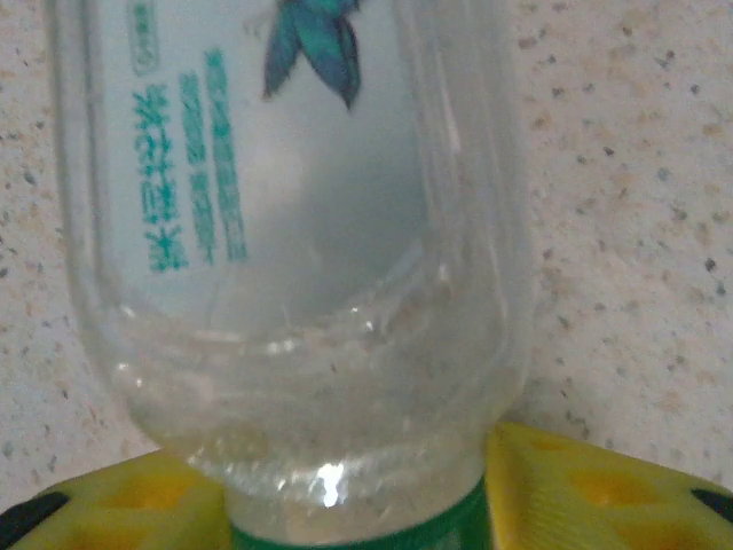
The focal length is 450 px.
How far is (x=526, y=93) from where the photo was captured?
0.094 metres

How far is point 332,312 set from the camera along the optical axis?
9.2 centimetres

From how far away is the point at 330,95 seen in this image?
0.315ft

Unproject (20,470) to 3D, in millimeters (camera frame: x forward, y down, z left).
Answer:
(113, 49, 89)

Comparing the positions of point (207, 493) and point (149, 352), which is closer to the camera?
point (207, 493)

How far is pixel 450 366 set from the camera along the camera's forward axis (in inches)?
3.57

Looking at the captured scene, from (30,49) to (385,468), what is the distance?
135 mm

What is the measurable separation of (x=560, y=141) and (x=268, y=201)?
0.062m

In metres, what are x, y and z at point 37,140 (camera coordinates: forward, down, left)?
(0.115, -0.036, 0.086)

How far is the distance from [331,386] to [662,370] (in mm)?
66

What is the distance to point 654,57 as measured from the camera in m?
0.089

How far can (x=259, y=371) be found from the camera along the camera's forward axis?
90 millimetres

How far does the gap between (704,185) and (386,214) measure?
0.063 meters

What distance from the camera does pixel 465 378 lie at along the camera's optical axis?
91 mm

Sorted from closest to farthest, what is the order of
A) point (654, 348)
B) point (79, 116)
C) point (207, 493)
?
point (207, 493), point (654, 348), point (79, 116)

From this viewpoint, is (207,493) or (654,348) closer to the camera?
(207,493)

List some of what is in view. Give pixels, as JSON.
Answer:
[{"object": "clear plastic bottle", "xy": [298, 229]}]

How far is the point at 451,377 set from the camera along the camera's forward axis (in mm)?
90
